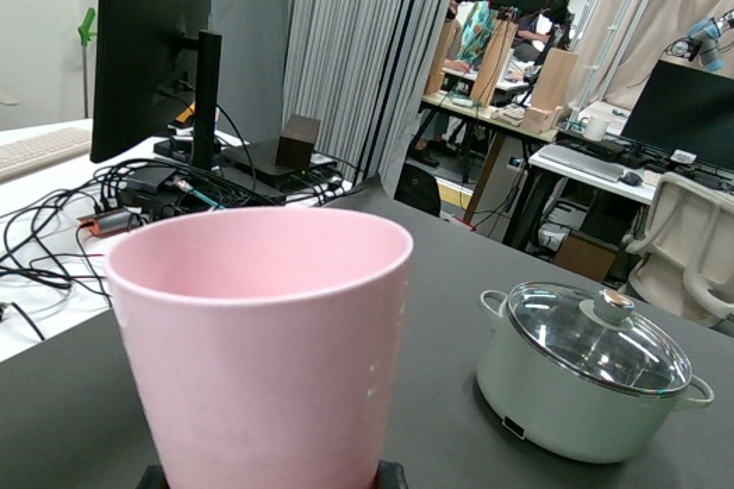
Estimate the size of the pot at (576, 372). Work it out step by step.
Physical size ≈ 25.7 cm
Edges: (518, 285), (640, 451)
Size in the image = √((640 - 518)² + (451 - 285)²) = 206 px
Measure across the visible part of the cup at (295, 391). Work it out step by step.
Physical size ≈ 5.6 cm
Edges: (139, 391), (390, 391)
Size in the image = 390 - 139 = 251 px
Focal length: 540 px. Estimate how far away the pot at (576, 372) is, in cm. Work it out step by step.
Depth = focal length × physical size / size in the image = 540 × 25.7 / 206 = 67.4 cm
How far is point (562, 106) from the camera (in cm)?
242.5
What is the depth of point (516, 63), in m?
2.618
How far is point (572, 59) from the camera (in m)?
2.292
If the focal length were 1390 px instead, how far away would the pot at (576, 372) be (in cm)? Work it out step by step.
Depth = focal length × physical size / size in the image = 1390 × 25.7 / 206 = 173.4 cm
